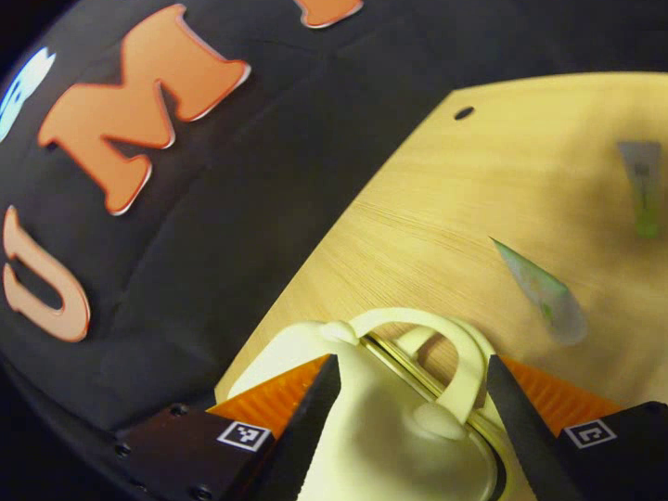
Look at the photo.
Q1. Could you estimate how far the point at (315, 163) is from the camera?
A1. about 58.2 centimeters

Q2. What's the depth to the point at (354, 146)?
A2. about 60.0 centimeters

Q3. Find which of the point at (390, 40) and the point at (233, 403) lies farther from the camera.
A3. the point at (390, 40)

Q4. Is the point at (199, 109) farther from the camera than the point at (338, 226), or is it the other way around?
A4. the point at (338, 226)

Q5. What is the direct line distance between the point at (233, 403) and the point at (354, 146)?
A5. about 59.9 centimeters

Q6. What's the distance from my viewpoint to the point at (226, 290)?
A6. about 62.9 centimeters

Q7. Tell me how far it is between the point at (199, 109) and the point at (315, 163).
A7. about 27.2 centimeters

